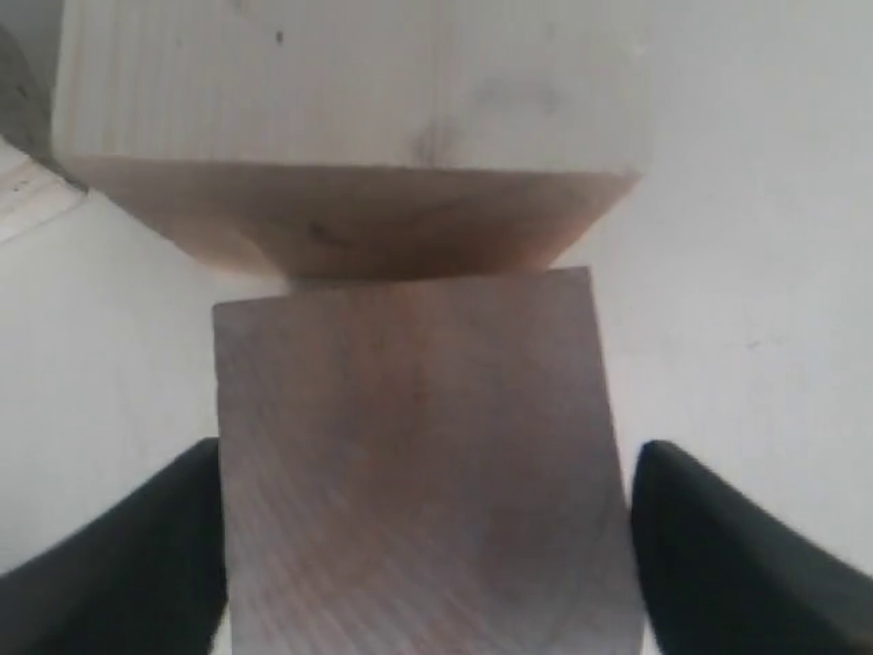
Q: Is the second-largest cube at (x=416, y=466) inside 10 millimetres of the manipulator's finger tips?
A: nope
